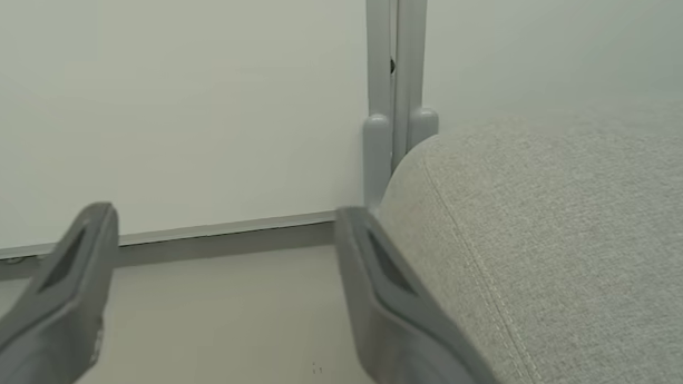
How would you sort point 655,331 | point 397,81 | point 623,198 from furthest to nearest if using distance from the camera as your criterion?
point 397,81 > point 623,198 > point 655,331

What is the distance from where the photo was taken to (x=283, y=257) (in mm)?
918

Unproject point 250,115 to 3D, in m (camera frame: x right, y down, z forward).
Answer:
(-0.130, -0.112, 0.790)

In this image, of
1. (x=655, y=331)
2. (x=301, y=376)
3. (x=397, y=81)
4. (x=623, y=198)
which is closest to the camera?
(x=655, y=331)

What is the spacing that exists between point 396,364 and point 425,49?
2.466 ft

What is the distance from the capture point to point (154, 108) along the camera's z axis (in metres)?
0.755

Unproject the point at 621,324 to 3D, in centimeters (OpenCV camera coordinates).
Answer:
(14.0, 6.8, 31.9)

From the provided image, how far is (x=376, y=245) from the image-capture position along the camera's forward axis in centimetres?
10.2

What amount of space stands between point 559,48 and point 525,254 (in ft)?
1.768

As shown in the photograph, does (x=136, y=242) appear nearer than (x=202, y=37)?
No

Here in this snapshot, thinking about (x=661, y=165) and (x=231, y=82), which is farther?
(x=231, y=82)

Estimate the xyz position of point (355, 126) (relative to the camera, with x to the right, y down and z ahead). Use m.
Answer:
(0.021, -0.097, 0.833)

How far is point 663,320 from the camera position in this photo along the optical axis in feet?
1.034

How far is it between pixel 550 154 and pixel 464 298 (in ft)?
0.488

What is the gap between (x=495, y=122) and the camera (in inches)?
20.99

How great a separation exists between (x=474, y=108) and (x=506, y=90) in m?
0.049

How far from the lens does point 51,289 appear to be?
8.0cm

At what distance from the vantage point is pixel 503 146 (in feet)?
1.608

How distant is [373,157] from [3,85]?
0.554 meters

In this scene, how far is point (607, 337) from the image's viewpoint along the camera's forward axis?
315 mm

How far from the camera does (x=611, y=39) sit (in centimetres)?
83.6

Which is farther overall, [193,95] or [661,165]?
[193,95]

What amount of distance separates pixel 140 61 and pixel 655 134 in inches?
22.78
